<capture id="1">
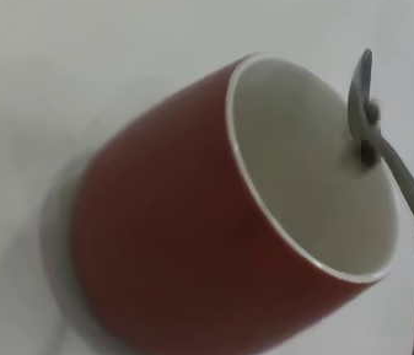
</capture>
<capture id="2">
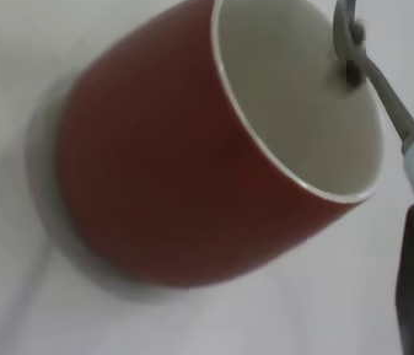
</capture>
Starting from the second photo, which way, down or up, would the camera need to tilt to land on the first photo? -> up
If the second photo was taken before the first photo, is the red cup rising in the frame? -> no
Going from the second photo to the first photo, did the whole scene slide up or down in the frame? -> down
